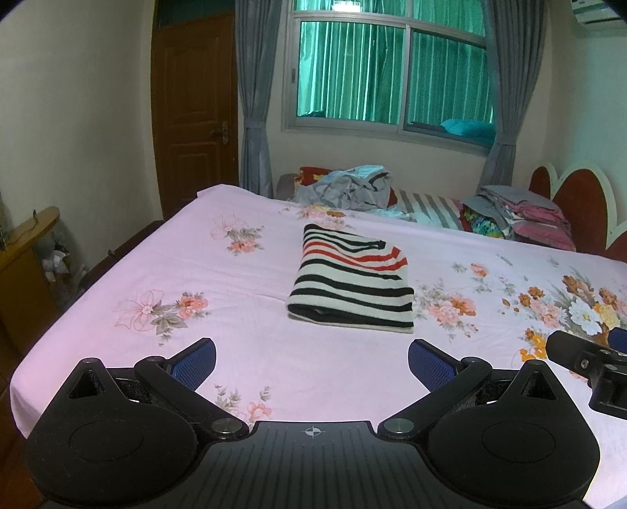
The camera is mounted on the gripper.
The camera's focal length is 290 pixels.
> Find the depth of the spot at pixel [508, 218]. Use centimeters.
Somewhere near 123.5 centimeters.
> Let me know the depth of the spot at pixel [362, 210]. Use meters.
It's 1.561 meters away.
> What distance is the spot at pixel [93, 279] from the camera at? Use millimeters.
Roughly 1754 millimeters from the viewpoint.
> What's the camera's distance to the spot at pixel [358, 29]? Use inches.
Roughly 63.2 inches from the viewpoint.
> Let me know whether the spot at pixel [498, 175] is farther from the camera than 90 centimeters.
yes
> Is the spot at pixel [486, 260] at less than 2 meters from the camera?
yes
